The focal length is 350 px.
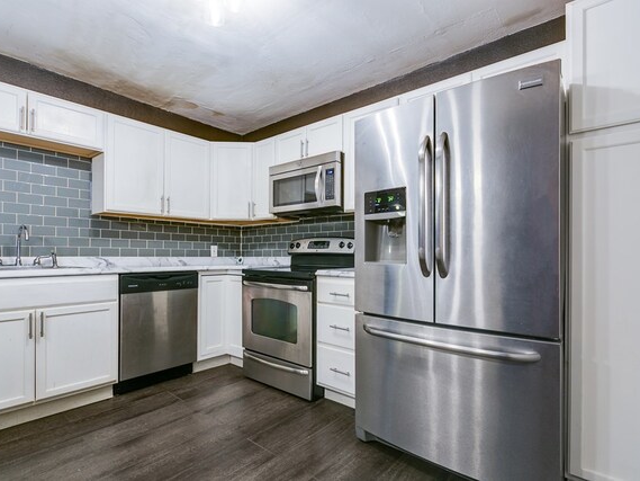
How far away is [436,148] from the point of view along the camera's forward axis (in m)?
1.61

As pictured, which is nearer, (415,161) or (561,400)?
(561,400)

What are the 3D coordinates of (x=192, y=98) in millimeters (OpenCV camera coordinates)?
(-1092, -1214, 2995)

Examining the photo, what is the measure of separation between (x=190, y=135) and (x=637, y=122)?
10.5ft

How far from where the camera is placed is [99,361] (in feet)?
7.50

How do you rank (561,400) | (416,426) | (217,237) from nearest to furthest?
(561,400) → (416,426) → (217,237)

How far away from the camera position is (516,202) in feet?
4.65

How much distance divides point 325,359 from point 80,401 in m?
1.62

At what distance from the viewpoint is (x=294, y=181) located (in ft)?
9.78

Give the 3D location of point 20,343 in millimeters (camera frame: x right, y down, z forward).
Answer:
(-1707, 583, 1960)

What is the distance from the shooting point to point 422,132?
1.67 m

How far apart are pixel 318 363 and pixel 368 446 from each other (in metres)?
0.63

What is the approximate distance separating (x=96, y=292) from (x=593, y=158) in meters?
2.78

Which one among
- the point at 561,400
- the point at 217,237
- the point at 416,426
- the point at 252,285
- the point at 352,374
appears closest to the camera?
the point at 561,400

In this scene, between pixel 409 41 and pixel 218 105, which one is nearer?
pixel 409 41

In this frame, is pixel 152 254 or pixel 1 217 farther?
pixel 152 254

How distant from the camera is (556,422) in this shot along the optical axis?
4.37 feet

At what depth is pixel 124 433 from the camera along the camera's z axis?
1.92m

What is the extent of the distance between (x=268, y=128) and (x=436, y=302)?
2717 mm

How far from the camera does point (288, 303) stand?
2.52 m

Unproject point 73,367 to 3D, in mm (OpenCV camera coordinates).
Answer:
(-1546, 797, 2166)

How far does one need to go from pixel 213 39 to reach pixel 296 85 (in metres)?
0.78

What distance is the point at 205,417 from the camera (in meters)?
2.12
